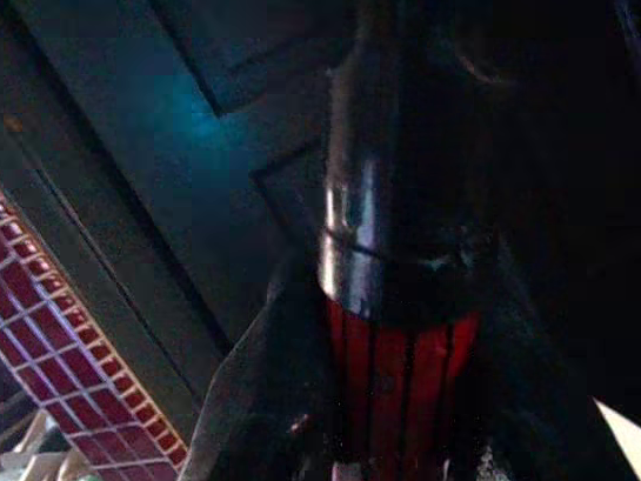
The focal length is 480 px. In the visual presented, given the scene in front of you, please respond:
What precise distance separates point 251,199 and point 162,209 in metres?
0.10

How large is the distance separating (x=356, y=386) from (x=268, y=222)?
0.51m

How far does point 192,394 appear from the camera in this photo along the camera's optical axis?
0.53m

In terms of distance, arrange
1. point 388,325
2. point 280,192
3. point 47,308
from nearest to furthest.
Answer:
point 388,325
point 47,308
point 280,192

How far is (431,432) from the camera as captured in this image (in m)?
0.07

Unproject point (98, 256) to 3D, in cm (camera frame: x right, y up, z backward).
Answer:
(-22.4, -1.7, -50.0)

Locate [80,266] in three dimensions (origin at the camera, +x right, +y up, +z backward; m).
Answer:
(-0.234, -0.025, -0.484)

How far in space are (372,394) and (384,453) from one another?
0.01 m

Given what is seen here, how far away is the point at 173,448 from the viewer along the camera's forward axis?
499mm

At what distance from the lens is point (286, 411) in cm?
5.7

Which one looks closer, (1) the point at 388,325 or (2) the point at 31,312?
(1) the point at 388,325

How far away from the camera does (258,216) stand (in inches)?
22.41

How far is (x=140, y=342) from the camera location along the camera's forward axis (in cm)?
50.5

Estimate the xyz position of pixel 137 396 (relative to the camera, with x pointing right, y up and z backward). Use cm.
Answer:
(-18.2, -15.6, -48.9)

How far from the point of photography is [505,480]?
55 mm

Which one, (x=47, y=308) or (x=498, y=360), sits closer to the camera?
(x=498, y=360)

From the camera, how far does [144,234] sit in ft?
1.78

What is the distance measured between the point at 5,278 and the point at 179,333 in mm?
172

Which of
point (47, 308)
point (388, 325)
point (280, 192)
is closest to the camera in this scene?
point (388, 325)

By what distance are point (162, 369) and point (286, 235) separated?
0.20 meters

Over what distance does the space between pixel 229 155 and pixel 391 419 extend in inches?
20.44

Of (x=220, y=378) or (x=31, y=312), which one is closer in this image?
(x=220, y=378)

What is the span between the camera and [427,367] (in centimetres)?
6.0
